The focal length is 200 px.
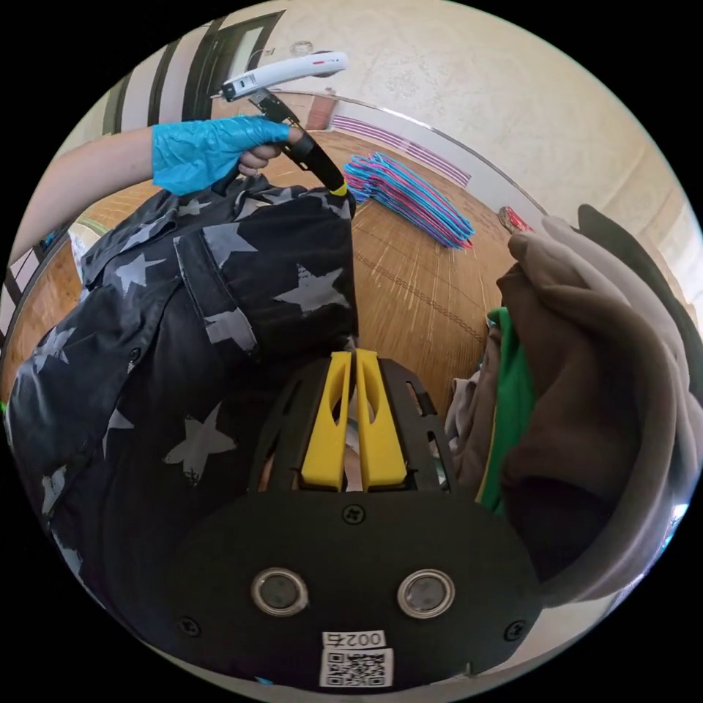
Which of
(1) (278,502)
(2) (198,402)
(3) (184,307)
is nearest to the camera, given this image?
(1) (278,502)

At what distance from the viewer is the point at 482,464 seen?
148 millimetres

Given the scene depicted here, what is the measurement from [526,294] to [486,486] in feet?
0.56

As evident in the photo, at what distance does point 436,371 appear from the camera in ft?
0.91

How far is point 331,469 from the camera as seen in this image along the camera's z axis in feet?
0.20

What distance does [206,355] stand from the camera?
0.547 feet

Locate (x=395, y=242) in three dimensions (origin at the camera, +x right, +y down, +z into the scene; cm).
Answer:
(8.5, -23.9, 39.0)

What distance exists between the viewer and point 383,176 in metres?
0.40

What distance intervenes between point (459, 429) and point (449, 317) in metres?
0.20

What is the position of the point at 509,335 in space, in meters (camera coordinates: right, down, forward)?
(0.171, -0.024, 0.188)

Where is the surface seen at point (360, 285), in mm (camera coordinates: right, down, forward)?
(9, -104, 293)

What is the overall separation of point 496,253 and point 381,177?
2.054 ft

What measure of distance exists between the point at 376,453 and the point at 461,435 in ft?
0.62

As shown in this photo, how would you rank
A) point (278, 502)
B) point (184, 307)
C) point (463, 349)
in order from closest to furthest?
point (278, 502) < point (184, 307) < point (463, 349)

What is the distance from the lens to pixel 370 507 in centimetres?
4.6

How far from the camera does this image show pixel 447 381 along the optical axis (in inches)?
10.97

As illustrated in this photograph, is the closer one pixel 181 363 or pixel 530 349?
pixel 530 349

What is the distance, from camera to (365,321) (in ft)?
0.87

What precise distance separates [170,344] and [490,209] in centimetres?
230.9

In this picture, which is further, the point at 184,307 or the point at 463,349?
the point at 463,349

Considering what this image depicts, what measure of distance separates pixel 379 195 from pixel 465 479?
63.5 centimetres

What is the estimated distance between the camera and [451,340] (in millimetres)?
317

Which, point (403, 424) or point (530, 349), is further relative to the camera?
point (530, 349)
